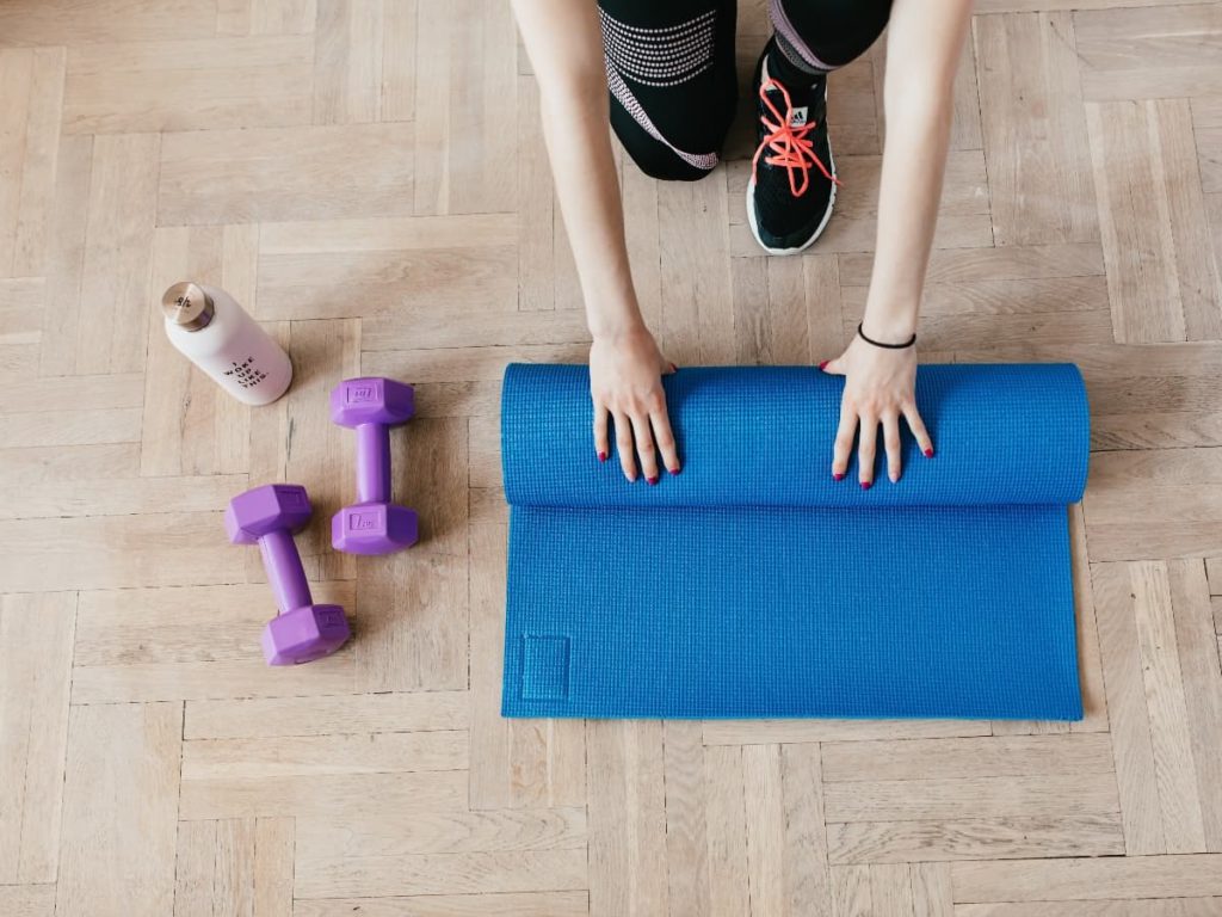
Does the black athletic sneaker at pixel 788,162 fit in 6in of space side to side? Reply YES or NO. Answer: YES
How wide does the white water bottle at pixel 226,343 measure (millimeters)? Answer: 73mm
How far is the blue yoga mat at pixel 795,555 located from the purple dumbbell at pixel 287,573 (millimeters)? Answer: 536mm
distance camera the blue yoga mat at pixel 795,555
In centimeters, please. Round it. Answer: 151cm
